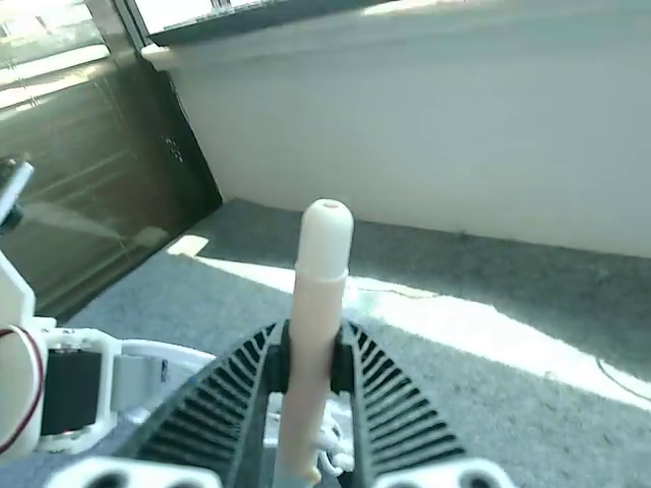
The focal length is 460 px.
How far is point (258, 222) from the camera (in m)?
0.751
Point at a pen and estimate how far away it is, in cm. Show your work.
Location: (317, 286)
Endpoints: (291, 341), (333, 346)
Size in the image = √((333 - 291)² + (346 - 341)²) = 42 px
Actual size ≈ 1.1 cm
Distance = focal length × actual size / size in the image = 460 × 1.1 / 42 = 12.0 cm
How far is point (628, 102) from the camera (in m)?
0.394
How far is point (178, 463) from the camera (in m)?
0.077
